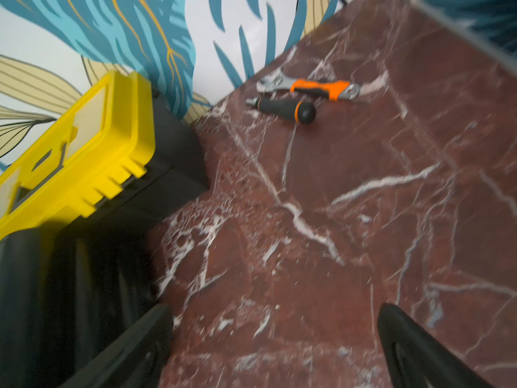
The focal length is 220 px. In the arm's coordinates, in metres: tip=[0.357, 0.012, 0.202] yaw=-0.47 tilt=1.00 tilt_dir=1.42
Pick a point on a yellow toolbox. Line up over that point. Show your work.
Yellow toolbox: at (69, 157)
Going straight down, the gripper lands at: (347, 310)
Offset right in the image ≈ -0.306 m
Offset up in the image ≈ 0.167 m
Image right, in the arm's axes = (cos(yaw), sin(yaw)) = (cos(-0.47), sin(-0.47)) = (0.892, -0.453)
Image up, in the arm's axes = (-sin(yaw), cos(yaw)) = (0.453, 0.892)
Move = offset right × image right + offset up × image up = -0.306 × (0.892, -0.453) + 0.167 × (0.453, 0.892) = (-0.197, 0.288) m
Target = tip + move = (0.357, 0.012) + (-0.197, 0.288) = (0.160, 0.300) m
Length of the move = √((-0.197)² + 0.288²) = 0.349 m
Lined up before the move (within 0.02 m)? 0.349 ≥ 0.02, so no
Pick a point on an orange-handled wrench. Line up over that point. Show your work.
Orange-handled wrench: at (307, 87)
Going straight down, the gripper lands at: (347, 310)
Offset right in the image ≈ -0.018 m
Offset up in the image ≈ 0.313 m
Image right, in the arm's axes = (cos(yaw), sin(yaw)) = (cos(-0.47), sin(-0.47)) = (0.892, -0.453)
Image up, in the arm's axes = (-sin(yaw), cos(yaw)) = (0.453, 0.892)
Move = offset right × image right + offset up × image up = -0.018 × (0.892, -0.453) + 0.313 × (0.453, 0.892) = (0.126, 0.287) m
Target = tip + move = (0.357, 0.012) + (0.126, 0.287) = (0.483, 0.299) m
Length of the move = √(0.126² + 0.287²) = 0.313 m
Lined up before the move (within 0.02 m)? 0.313 ≥ 0.02, so no
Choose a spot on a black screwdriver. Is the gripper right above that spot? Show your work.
Black screwdriver: at (285, 108)
Going straight down, the gripper lands at: (347, 310)
Offset right in the image ≈ -0.054 m
Offset up in the image ≈ 0.274 m
Image right, in the arm's axes = (cos(yaw), sin(yaw)) = (cos(-0.47), sin(-0.47)) = (0.892, -0.453)
Image up, in the arm's axes = (-sin(yaw), cos(yaw)) = (0.453, 0.892)
Move = offset right × image right + offset up × image up = -0.054 × (0.892, -0.453) + 0.274 × (0.453, 0.892) = (0.076, 0.269) m
Target = tip + move = (0.357, 0.012) + (0.076, 0.269) = (0.433, 0.281) m
Length of the move = √(0.076² + 0.269²) = 0.280 m
Lined up (within 0.02 m)? 0.280 ≥ 0.02, so no
